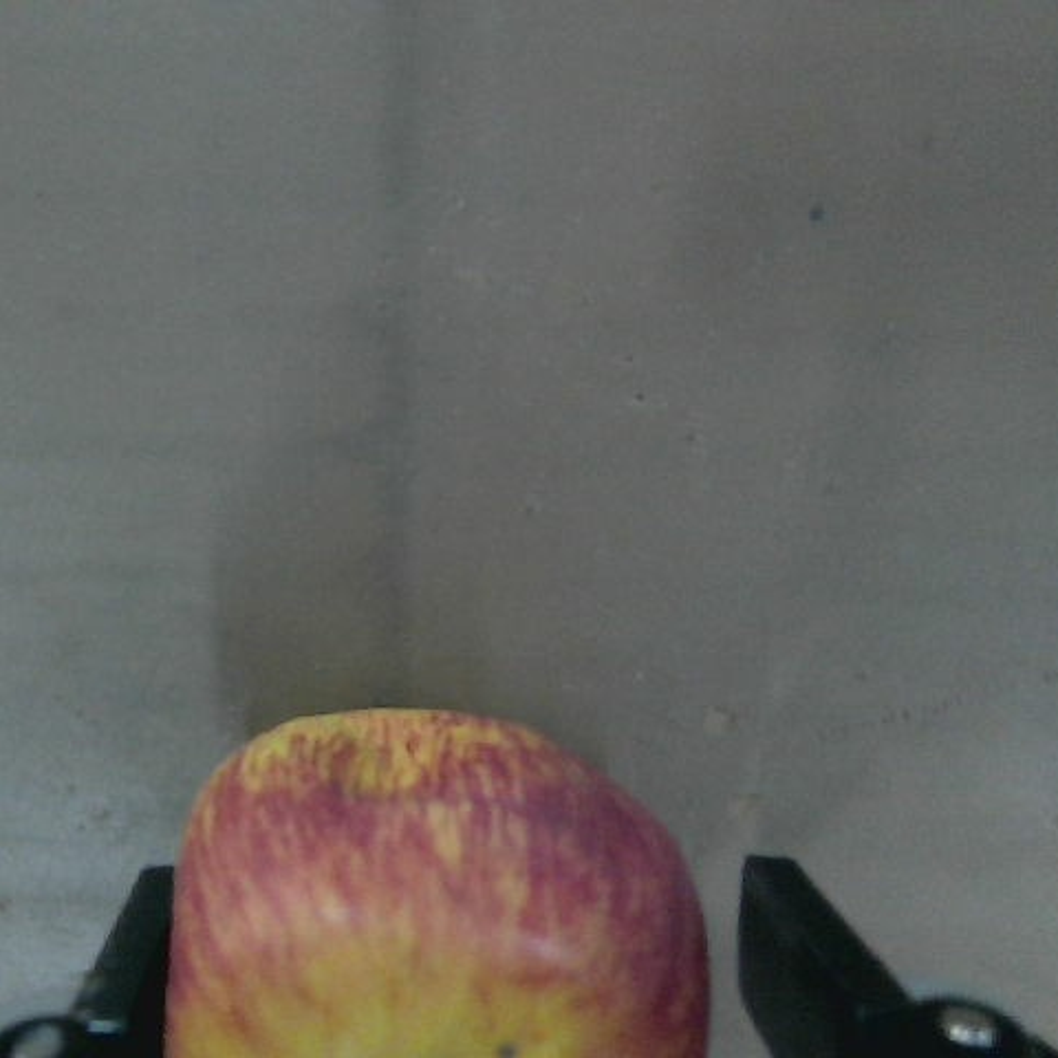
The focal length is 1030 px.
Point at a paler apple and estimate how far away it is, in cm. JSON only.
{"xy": [413, 882], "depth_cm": 11.9}
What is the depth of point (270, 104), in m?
0.150
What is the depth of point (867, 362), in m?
0.150
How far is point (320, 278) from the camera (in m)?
0.152
